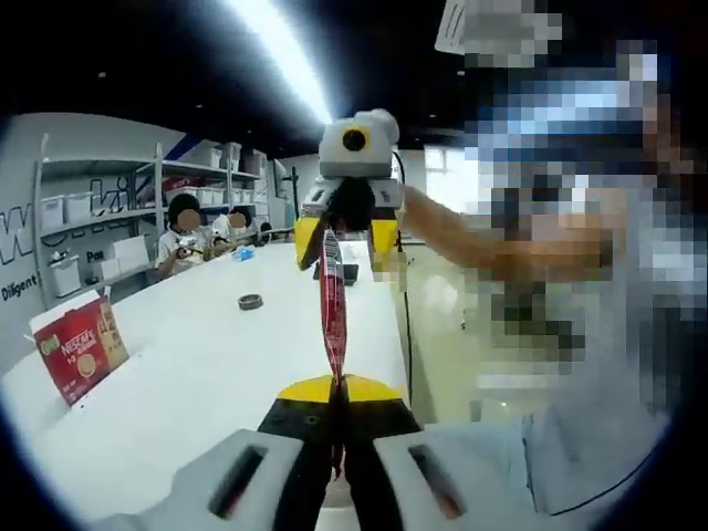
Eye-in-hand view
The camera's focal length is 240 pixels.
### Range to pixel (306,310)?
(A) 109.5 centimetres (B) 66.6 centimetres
(B)

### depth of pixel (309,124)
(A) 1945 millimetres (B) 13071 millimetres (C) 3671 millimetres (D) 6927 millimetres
(C)

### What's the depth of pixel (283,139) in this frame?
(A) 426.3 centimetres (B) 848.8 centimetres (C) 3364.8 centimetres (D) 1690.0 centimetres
(A)

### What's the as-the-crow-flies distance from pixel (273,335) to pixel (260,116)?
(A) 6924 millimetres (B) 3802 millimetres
(B)

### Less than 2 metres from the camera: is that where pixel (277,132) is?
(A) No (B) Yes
(A)

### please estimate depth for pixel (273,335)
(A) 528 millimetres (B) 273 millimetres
(A)

